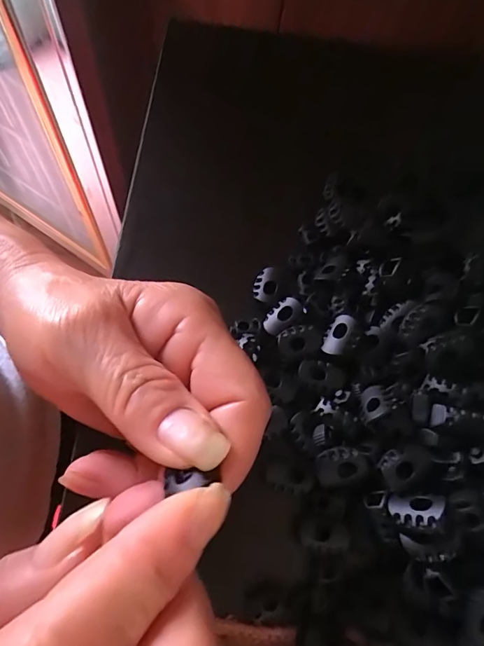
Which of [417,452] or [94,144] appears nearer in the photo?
[417,452]

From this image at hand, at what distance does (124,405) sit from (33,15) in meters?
0.45

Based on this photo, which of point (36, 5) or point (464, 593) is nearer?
point (464, 593)

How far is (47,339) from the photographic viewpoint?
127 millimetres

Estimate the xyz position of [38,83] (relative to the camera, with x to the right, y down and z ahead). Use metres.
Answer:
(-0.236, -0.277, 0.481)

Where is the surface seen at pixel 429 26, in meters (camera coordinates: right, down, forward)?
(0.126, -0.199, 0.279)

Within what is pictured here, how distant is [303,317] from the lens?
20.4 centimetres

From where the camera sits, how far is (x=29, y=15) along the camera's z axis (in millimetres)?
399

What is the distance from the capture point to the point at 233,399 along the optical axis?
0.424ft

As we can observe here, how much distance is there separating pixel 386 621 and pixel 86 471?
129 mm

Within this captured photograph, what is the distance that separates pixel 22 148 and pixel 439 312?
70.6 centimetres

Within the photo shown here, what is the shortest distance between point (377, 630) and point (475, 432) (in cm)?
8.6

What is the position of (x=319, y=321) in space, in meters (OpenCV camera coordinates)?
(0.038, -0.001, 0.203)

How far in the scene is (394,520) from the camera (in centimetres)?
16.3

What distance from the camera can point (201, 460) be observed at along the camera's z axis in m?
0.11

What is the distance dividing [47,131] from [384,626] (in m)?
0.62

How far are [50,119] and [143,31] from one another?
159 millimetres

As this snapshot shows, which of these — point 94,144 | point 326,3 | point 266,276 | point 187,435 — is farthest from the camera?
point 94,144

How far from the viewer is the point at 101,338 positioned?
126mm

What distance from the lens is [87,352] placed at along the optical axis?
4.87 inches

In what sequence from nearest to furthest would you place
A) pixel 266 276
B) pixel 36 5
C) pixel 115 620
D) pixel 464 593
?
pixel 115 620
pixel 464 593
pixel 266 276
pixel 36 5

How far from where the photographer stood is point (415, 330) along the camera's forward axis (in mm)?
184

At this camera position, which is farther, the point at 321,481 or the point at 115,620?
the point at 321,481
